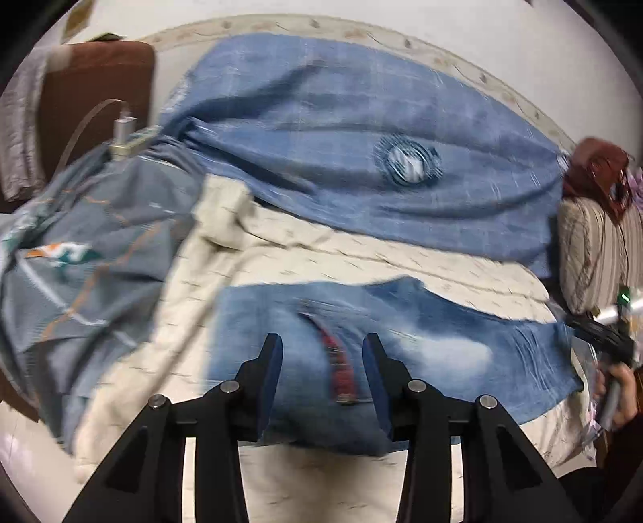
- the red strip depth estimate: 212 millimeters
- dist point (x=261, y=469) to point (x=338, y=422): 83 millimeters
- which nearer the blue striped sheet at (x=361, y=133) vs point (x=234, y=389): point (x=234, y=389)
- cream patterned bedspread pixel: (x=281, y=250)
